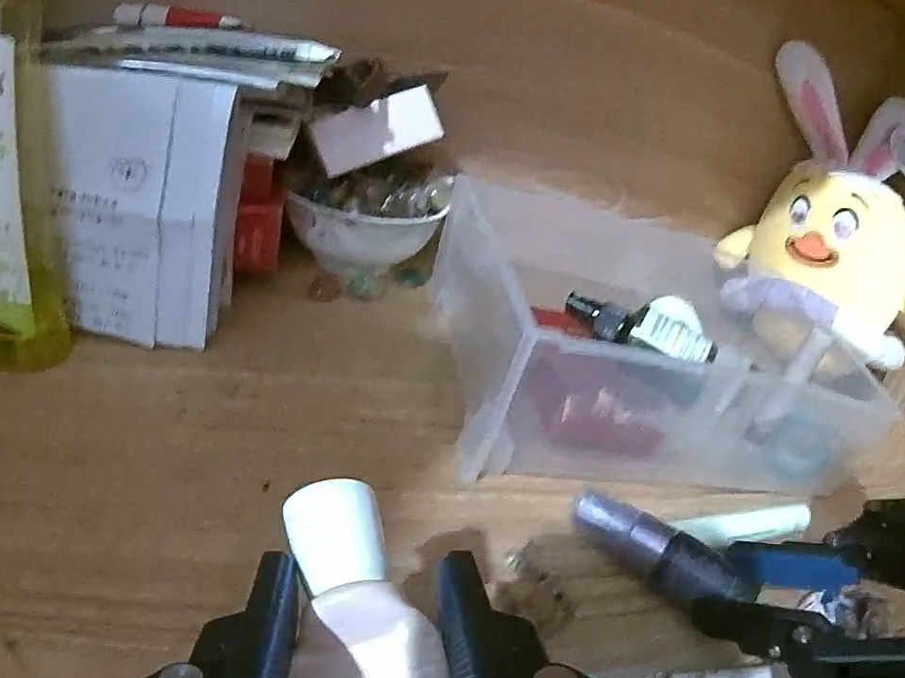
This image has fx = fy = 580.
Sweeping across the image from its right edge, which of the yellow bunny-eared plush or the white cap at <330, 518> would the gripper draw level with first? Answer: the yellow bunny-eared plush
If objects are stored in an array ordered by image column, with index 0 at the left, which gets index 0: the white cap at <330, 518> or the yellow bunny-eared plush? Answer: the white cap
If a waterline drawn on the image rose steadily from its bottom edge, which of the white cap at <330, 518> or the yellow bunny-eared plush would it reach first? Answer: the white cap
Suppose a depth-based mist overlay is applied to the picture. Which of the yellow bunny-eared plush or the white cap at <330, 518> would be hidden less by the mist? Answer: the white cap
